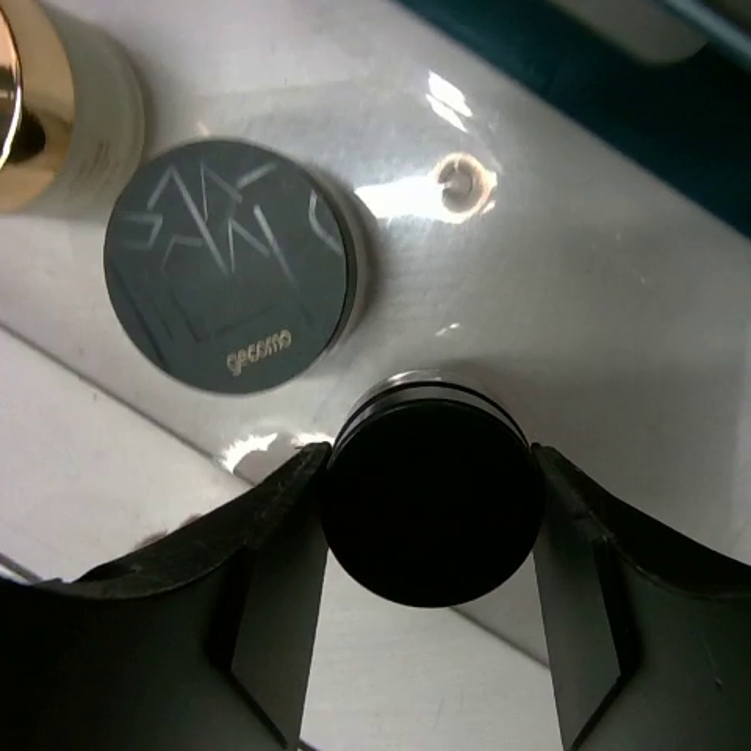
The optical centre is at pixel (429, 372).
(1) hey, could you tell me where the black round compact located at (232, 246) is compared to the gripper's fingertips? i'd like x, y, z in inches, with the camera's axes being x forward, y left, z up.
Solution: (0.0, 1.9, 2.0)
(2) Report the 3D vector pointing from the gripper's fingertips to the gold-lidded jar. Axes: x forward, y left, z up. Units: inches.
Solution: (-0.7, 3.3, 3.2)
